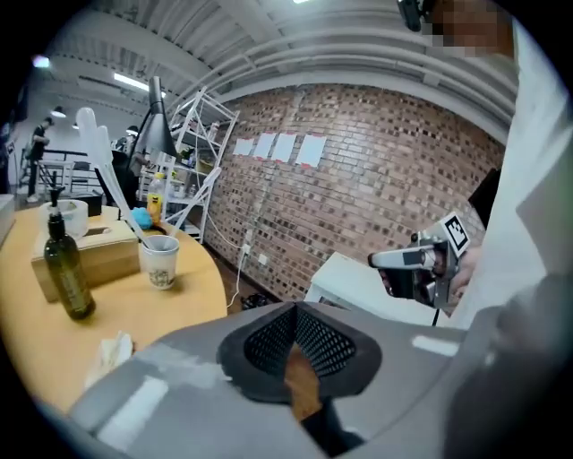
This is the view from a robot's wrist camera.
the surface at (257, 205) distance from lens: 4.5 feet
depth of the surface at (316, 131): 3.5 feet
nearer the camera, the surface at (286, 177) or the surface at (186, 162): the surface at (286, 177)
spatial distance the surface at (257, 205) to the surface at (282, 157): 1.8 feet
